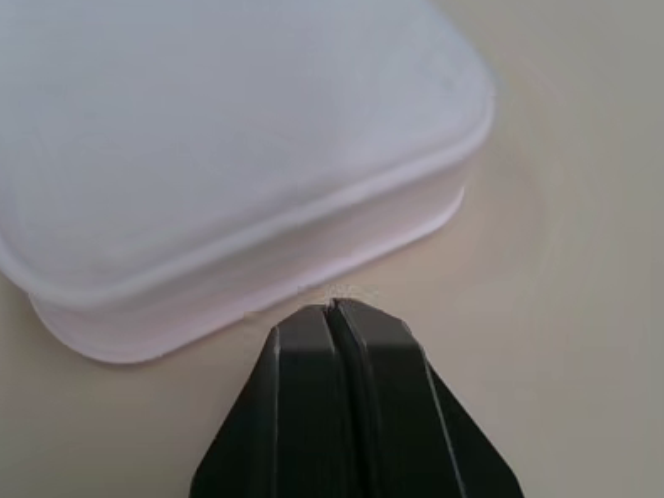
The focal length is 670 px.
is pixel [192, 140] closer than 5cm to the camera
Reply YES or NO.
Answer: NO
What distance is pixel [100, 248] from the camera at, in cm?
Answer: I'd estimate 8.7cm.
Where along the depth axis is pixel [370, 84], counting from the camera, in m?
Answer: Looks like 0.108m.
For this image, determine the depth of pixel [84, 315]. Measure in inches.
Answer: 3.5in.
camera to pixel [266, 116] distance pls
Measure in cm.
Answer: I'd say 10.1cm.
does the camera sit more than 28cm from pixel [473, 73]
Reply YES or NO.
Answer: NO
